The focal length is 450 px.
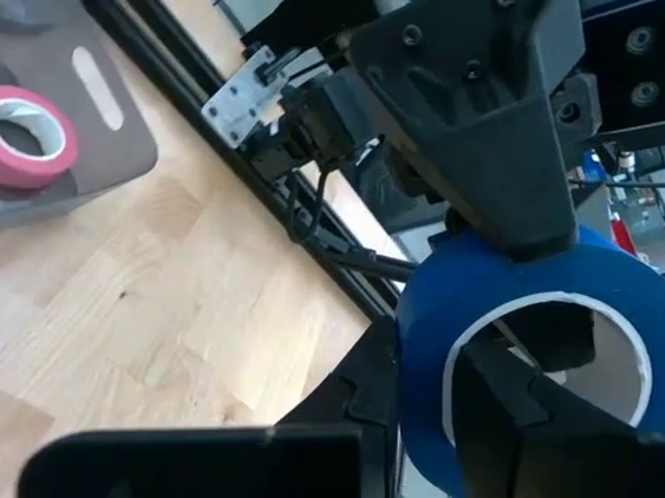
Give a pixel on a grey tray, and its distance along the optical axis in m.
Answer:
(123,139), 0.320 m

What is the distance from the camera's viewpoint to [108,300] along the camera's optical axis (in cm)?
32.3

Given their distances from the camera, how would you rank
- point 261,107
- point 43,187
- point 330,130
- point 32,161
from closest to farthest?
point 32,161 < point 43,187 < point 330,130 < point 261,107

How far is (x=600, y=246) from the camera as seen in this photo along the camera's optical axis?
8.7 centimetres

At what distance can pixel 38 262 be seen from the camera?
0.30 metres

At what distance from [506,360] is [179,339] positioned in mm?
318

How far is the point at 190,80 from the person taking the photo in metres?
0.43

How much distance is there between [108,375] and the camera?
30.8 centimetres

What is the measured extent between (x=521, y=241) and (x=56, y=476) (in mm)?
82

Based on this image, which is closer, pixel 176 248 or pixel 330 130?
pixel 176 248

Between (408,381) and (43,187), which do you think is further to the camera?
(43,187)

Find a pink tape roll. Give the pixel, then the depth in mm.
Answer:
(13, 134), 291 mm

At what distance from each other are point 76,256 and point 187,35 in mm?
245

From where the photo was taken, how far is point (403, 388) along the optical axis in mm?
91

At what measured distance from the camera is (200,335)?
1.213 feet

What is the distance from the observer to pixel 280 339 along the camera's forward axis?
1.427 feet

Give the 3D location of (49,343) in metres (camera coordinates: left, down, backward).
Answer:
(0.171, 0.058, -0.288)

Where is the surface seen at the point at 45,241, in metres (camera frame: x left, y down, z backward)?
(0.183, -0.005, -0.304)

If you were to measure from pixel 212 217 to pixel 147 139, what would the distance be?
10.7cm
